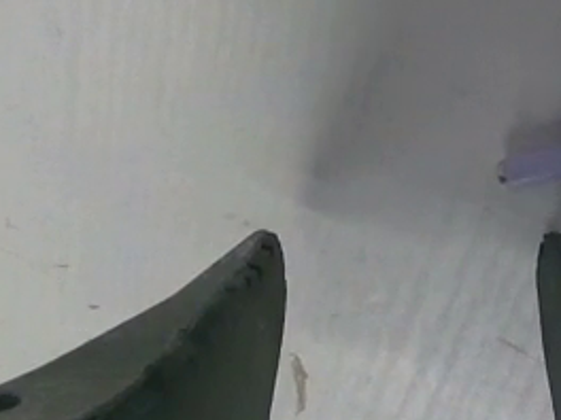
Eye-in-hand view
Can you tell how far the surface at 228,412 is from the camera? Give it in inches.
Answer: 4.2
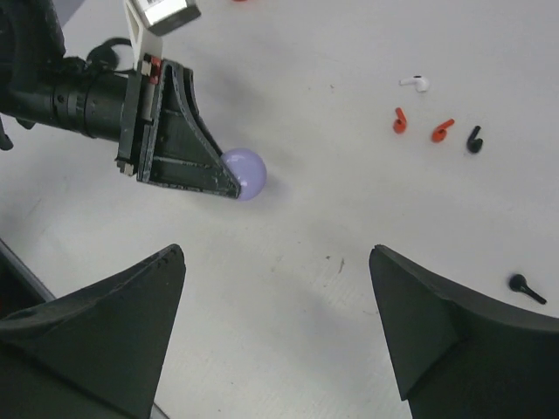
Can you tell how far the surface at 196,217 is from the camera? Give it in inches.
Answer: 16.1
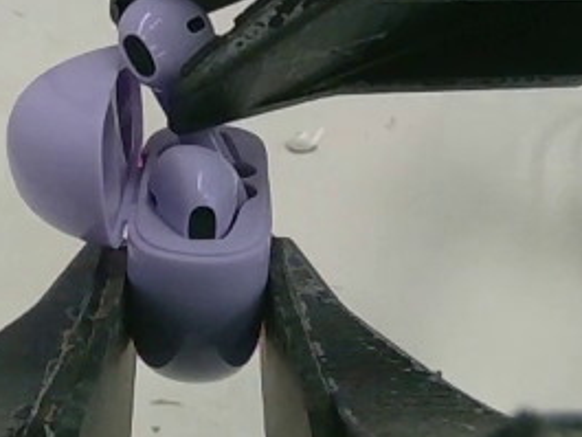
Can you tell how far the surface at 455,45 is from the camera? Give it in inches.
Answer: 5.7
